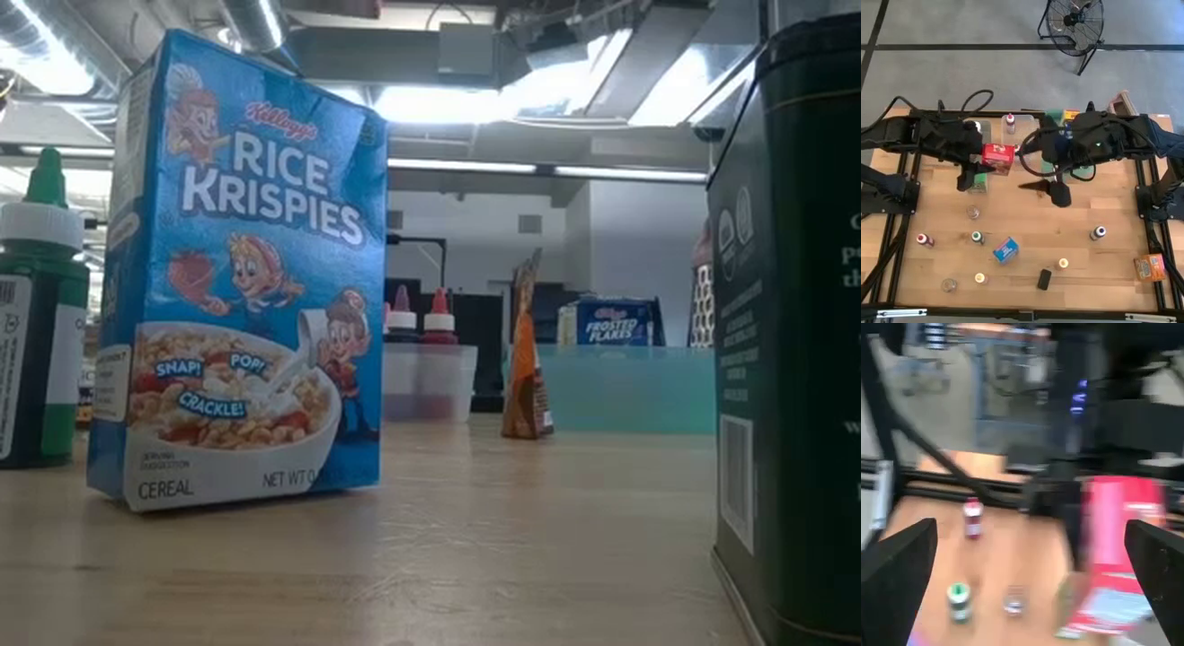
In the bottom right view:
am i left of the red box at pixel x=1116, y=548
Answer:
Yep
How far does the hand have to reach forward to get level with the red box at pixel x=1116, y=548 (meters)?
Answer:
0.04
